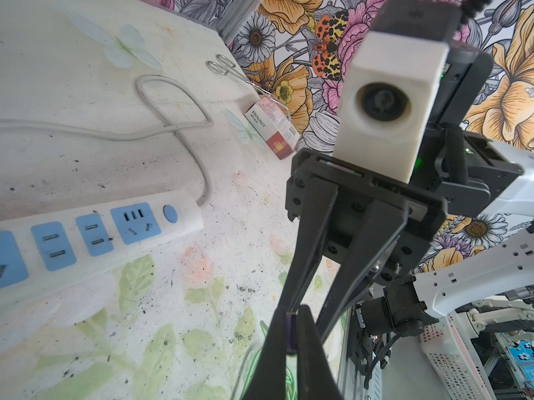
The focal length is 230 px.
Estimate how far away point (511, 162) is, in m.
0.222
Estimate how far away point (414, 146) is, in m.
0.119
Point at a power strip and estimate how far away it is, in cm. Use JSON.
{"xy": [44, 252], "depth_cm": 15.8}
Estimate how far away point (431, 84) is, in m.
0.084
